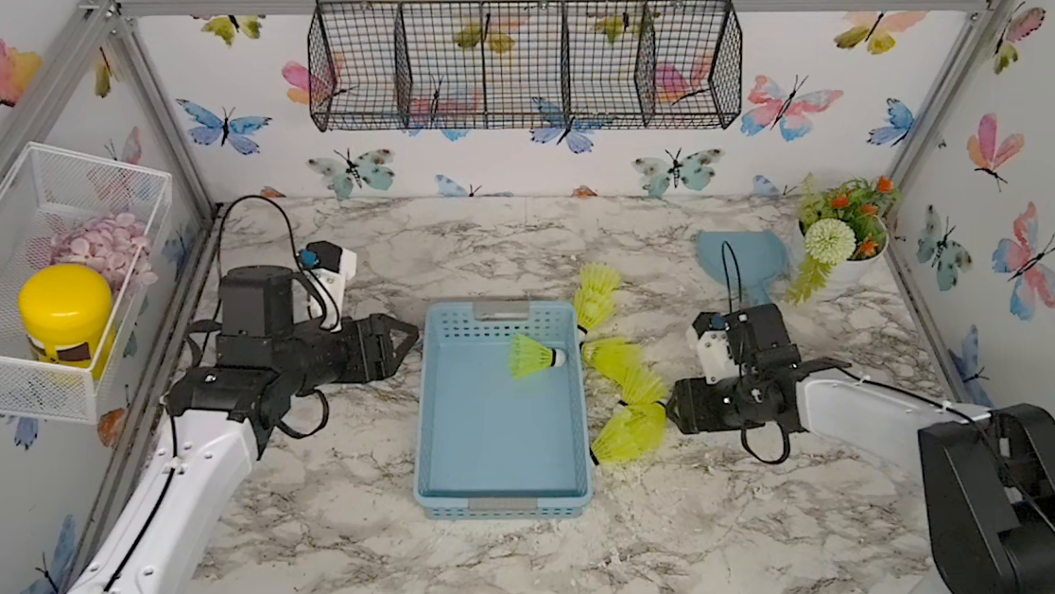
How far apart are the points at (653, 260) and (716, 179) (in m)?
0.200
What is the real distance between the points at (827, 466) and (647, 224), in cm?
47.7
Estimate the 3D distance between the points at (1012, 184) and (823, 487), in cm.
48.6
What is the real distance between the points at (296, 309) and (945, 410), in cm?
86.9
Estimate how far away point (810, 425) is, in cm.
67.7
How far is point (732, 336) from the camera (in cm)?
80.0
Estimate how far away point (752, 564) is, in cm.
86.1
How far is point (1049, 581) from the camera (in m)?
0.468
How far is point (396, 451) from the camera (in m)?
0.950
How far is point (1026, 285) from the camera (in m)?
0.934
